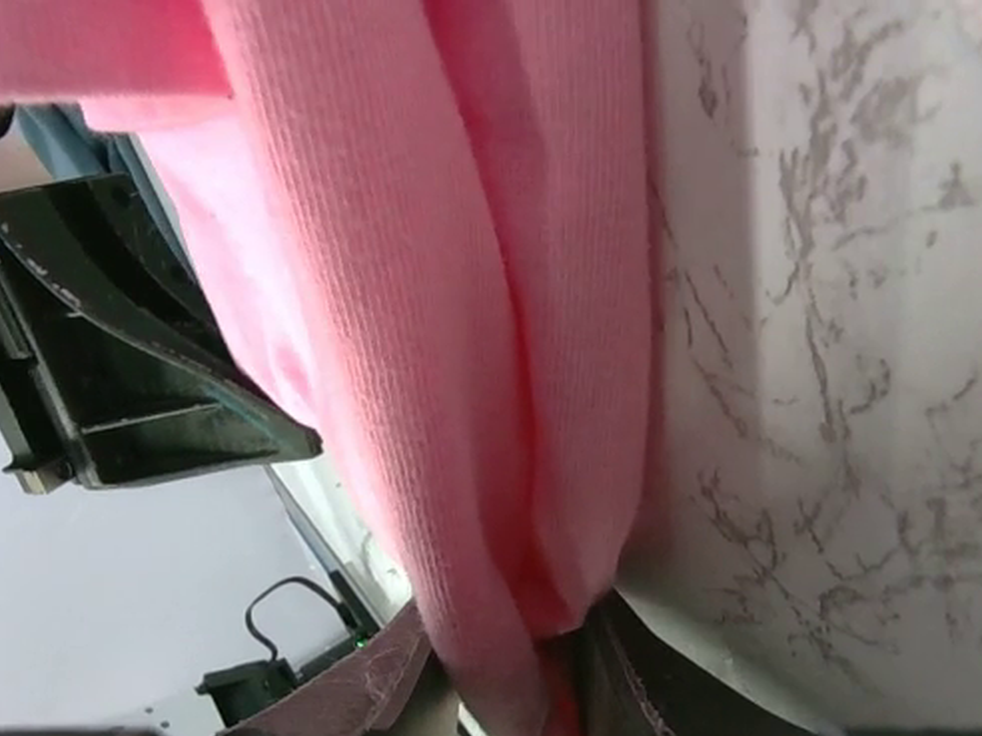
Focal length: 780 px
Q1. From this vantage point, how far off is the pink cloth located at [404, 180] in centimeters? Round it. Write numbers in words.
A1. Seven centimetres

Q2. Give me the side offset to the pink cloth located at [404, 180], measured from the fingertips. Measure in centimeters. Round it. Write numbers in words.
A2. Left by one centimetre

